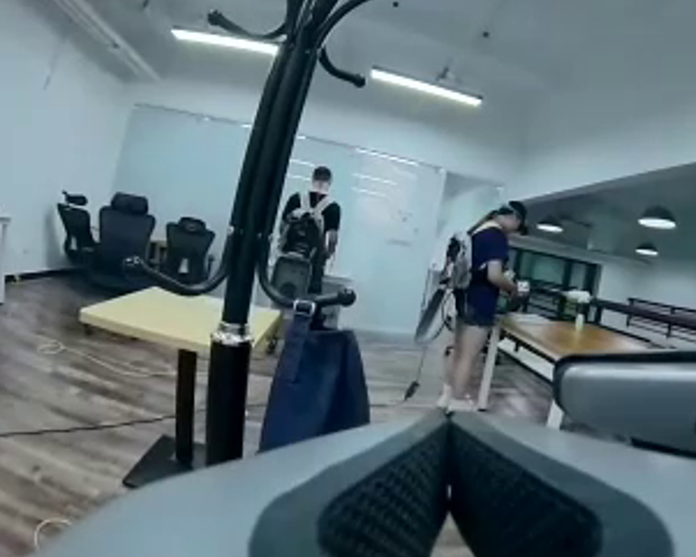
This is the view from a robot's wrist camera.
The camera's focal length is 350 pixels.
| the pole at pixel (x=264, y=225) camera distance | 41 centimetres |
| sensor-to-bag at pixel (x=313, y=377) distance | 39 centimetres |
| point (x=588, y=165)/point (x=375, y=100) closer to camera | Point (x=588, y=165) |
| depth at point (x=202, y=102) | 417 centimetres |
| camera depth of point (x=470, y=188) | 422 centimetres |
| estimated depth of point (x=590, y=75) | 274 centimetres |
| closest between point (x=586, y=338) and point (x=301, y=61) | Point (x=301, y=61) |
